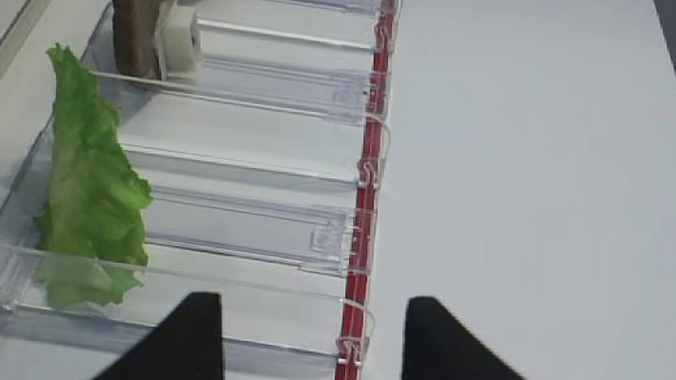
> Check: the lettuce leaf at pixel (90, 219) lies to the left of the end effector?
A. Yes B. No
A
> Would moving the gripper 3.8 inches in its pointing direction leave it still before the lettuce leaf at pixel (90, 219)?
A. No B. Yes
B
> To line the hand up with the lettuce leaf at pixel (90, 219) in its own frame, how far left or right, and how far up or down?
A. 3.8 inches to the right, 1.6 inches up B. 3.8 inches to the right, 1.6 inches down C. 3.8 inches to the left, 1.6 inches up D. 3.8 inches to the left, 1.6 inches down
D
